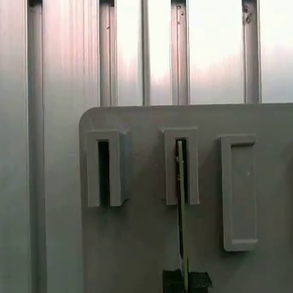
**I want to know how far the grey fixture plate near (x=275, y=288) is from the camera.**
The grey fixture plate near (x=275, y=288) lies at roughly 17 centimetres from the camera.

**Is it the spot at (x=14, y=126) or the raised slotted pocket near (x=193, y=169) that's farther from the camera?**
Between the spot at (x=14, y=126) and the raised slotted pocket near (x=193, y=169), the greater distance from the camera belongs to the spot at (x=14, y=126).

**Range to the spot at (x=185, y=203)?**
Relative to the camera, the spot at (x=185, y=203) sits at a depth of 17 centimetres.

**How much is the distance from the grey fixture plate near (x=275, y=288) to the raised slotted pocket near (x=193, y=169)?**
Measured in 3D, the distance from the grey fixture plate near (x=275, y=288) to the raised slotted pocket near (x=193, y=169) is 8 centimetres.

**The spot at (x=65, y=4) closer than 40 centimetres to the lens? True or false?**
True.

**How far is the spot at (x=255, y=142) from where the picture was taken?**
The estimated depth of the spot at (x=255, y=142) from the camera is 17 centimetres.

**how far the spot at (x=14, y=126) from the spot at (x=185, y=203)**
The actual distance between the spot at (x=14, y=126) and the spot at (x=185, y=203) is close to 10 centimetres.

